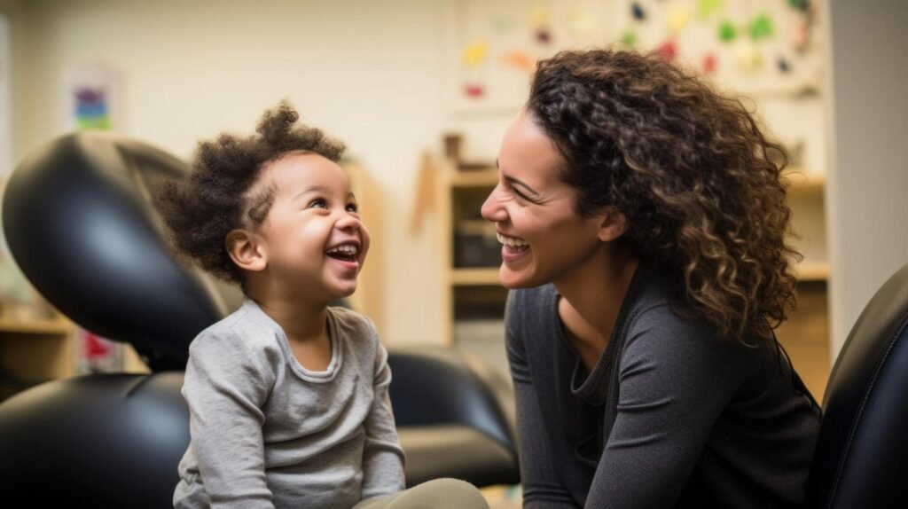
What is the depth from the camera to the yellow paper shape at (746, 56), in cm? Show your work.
Opposite edges: (748, 39), (748, 72)
True size across the view ≈ 14.7 cm
Size in the image = 72 - 39 = 33 px
Focal length ≈ 910 px
Distance from the camera = focal length · true size / size in the image = 910 · 14.7 / 33 = 405.4 cm
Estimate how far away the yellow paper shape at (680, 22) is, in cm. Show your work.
Opposite edges: (679, 5), (679, 34)
True size across the view ≈ 13.4 cm
Size in the image = 34 - 5 = 29 px
Distance from the camera = focal length · true size / size in the image = 910 · 13.4 / 29 = 420.5 cm
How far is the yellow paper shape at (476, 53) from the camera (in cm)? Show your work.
Opposite edges: (462, 53), (487, 53)
True size across the view ≈ 12.1 cm
Size in the image = 487 - 462 = 25 px
Distance from the camera = focal length · true size / size in the image = 910 · 12.1 / 25 = 440.4 cm
